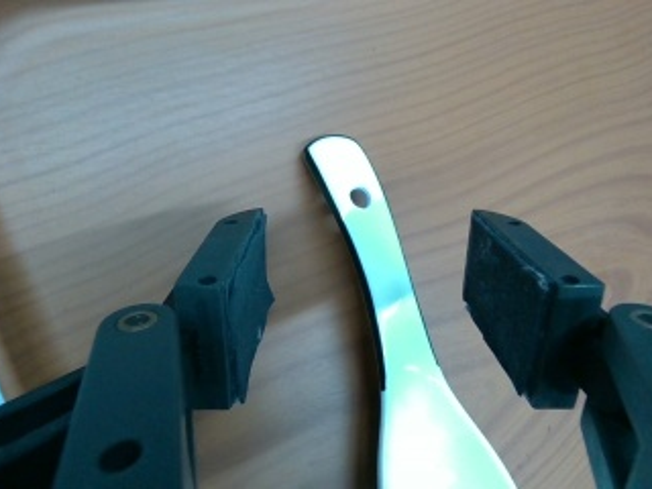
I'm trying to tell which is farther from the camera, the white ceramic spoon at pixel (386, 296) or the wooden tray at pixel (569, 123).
The wooden tray
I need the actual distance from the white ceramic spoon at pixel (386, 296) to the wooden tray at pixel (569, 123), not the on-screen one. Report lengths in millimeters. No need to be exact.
113 mm
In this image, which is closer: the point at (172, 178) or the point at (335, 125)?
The point at (172, 178)
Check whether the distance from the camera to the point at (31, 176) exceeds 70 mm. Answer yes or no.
Yes
